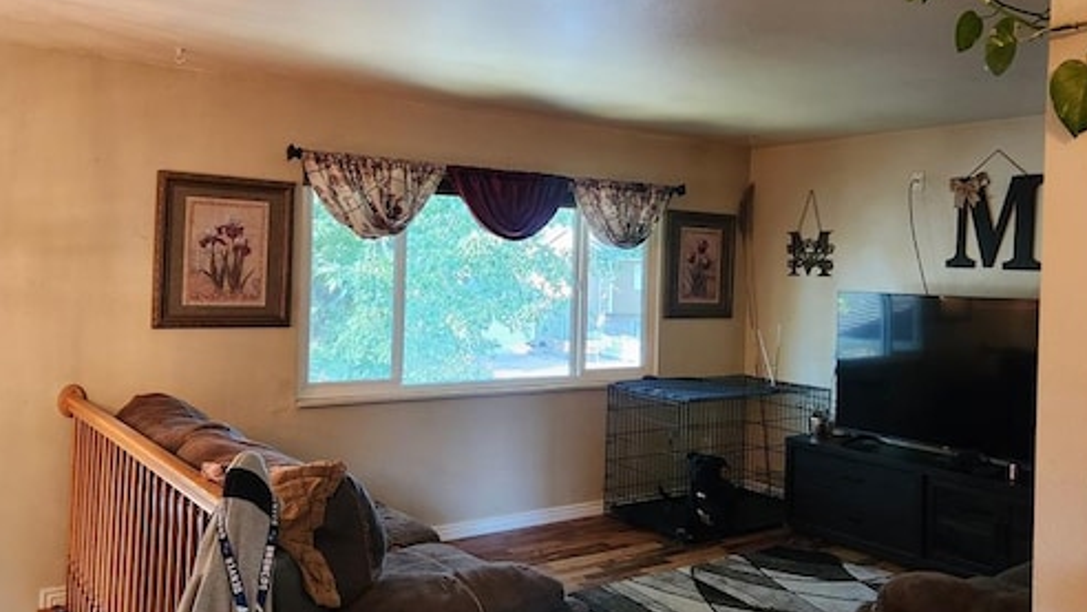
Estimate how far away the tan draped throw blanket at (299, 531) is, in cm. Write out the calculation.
Opposite edges: (321, 460), (321, 606)
True size ≈ 35.9 cm
Size in the image = 606 - 460 = 146 px
Focal length ≈ 890 px
Distance = focal length * true size / size in the image = 890 * 35.9 / 146 = 218.8 cm
